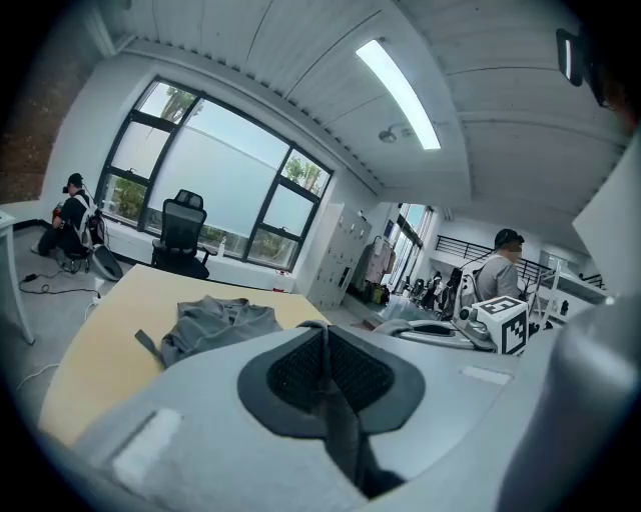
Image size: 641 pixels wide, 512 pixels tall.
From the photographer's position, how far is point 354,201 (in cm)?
291.5

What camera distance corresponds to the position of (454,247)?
583.5cm

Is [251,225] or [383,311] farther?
[383,311]

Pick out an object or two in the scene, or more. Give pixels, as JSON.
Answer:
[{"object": "person", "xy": [71, 216]}]

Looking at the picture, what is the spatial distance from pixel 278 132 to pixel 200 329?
2.743 m

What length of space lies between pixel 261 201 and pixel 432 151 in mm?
2575

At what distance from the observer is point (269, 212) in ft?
7.758

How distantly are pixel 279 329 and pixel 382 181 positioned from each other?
3.345 metres

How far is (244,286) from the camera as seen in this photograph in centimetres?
216.4

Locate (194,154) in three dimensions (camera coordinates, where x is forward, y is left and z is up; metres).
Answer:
(1.504, 1.769, 1.357)

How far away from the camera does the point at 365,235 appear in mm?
2708

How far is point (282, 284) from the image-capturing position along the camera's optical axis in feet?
7.780

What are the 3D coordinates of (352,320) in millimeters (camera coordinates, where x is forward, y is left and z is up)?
(2613, -548, -1269)

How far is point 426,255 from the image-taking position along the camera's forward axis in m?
6.399

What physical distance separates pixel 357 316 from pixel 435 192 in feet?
9.042

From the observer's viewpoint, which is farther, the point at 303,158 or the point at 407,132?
the point at 303,158

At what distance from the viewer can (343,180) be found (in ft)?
8.666

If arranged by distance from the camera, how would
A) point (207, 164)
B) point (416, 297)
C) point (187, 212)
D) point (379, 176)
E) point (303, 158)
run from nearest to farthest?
point (187, 212), point (207, 164), point (303, 158), point (379, 176), point (416, 297)
